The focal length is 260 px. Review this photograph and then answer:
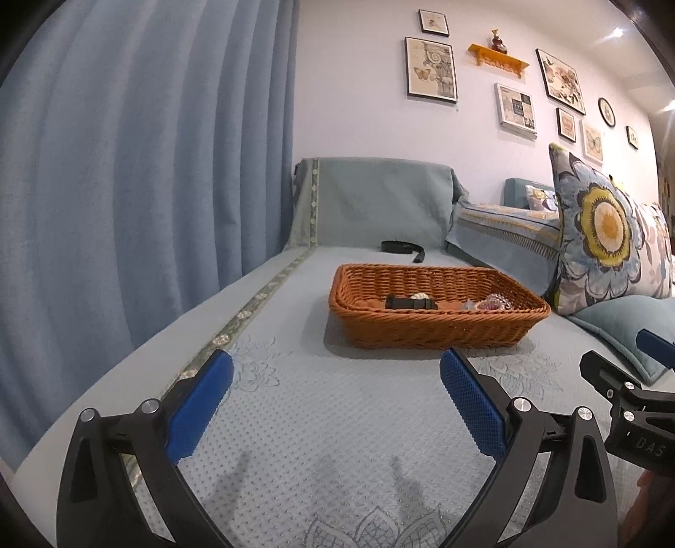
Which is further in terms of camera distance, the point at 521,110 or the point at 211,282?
the point at 521,110

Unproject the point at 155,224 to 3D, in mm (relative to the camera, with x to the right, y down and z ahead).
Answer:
(-352, -106, 404)

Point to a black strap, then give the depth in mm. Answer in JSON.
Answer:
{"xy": [401, 247], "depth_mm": 1069}

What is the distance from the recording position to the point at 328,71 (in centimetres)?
115.5

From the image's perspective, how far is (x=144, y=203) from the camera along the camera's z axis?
14.72 inches

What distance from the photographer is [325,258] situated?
877 mm

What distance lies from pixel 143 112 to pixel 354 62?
1.337 metres

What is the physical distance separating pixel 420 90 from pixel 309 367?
5.038 ft

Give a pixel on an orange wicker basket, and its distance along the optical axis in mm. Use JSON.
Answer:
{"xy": [439, 329], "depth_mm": 272}

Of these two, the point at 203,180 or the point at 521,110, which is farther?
the point at 521,110

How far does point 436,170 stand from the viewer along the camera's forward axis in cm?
116.5

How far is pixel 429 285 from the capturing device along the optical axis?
42.2cm

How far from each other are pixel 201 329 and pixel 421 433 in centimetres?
33.1

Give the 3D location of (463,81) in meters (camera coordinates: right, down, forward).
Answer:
(0.763, -1.198, 1.092)

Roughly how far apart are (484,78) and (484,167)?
25.00 inches

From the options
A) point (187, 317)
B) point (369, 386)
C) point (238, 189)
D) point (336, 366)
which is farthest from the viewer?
point (238, 189)

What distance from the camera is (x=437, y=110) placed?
3.857 ft

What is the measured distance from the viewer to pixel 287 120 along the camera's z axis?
116.9cm

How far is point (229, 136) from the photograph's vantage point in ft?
2.100
